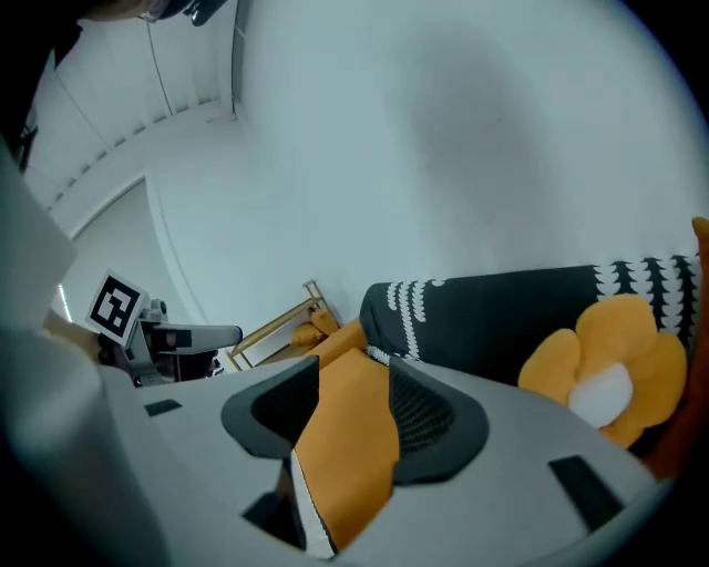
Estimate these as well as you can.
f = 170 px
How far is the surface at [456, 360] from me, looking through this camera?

408 millimeters

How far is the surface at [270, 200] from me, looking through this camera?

1202 millimeters

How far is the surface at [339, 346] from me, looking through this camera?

690 millimeters

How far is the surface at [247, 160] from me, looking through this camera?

1116 millimeters

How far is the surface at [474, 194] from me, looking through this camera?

282 millimeters

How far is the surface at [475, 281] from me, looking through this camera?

348 millimeters

